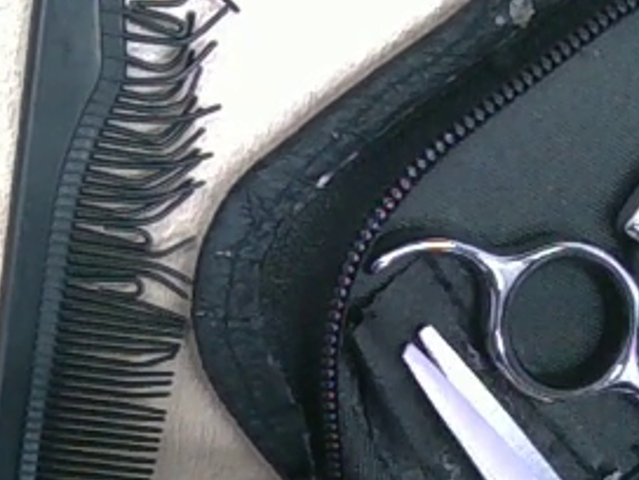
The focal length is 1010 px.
What's the depth of point [116, 467] in this frame in mm? 140
What is the distance between the black comb located at [83, 215] and point [116, 467], measured point to point in mm? 35
What's the depth of the black comb located at [83, 215] in this frame in mm? 132
What's the depth to point [254, 196] in mm? 136
Could you tell me how far apart point [485, 78] and point [233, 363] really are in mm? 52
Estimate the distance between the camera and point [233, 363]. (Unit: mm) 140
Compute the depth of point [337, 245] in camera coordinates. (Unit: mm) 137
What's the straight distance from point [337, 245] over to point [254, 196] in mm? 13
